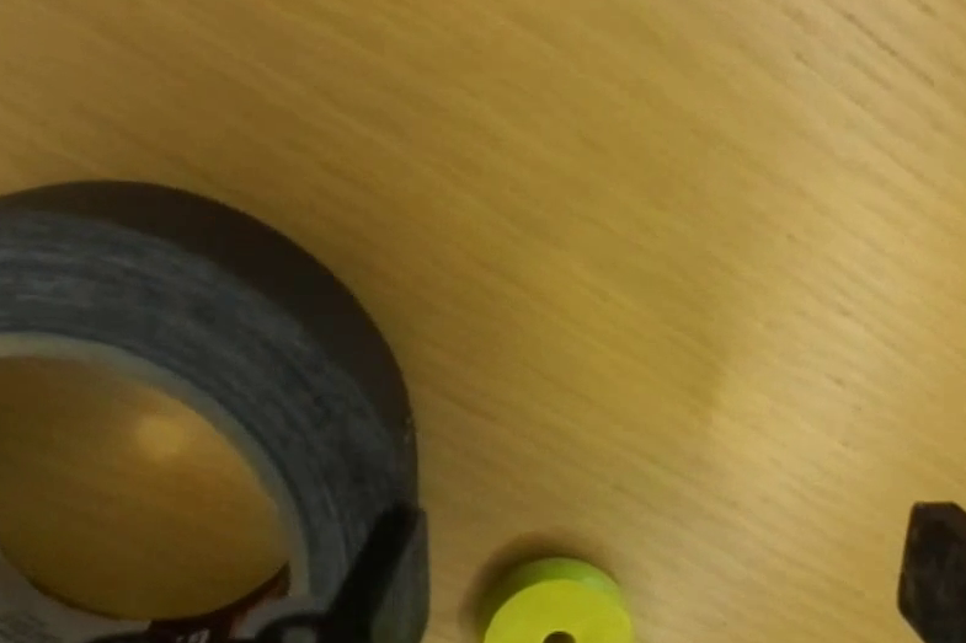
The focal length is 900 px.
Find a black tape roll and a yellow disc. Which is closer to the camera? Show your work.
Black tape roll: at (122, 276), depth ≈ 13.4 cm
Yellow disc: at (559, 626), depth ≈ 20.6 cm
Depths: 13.4 < 20.6
Closer: black tape roll
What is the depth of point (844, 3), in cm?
17.4
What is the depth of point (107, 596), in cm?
20.6
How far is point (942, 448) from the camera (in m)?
0.209
